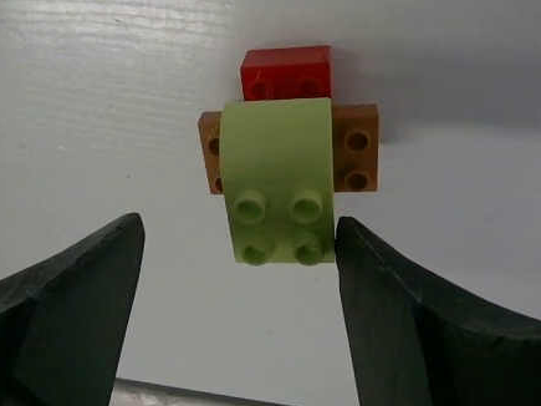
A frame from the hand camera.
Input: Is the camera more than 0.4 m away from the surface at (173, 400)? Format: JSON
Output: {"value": false}
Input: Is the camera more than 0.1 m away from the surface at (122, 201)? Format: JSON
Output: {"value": true}
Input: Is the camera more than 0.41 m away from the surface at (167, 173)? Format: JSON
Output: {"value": false}
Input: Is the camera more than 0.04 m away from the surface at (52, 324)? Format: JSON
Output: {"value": true}
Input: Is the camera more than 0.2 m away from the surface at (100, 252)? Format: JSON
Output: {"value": false}
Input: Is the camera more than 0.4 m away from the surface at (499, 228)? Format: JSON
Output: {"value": false}
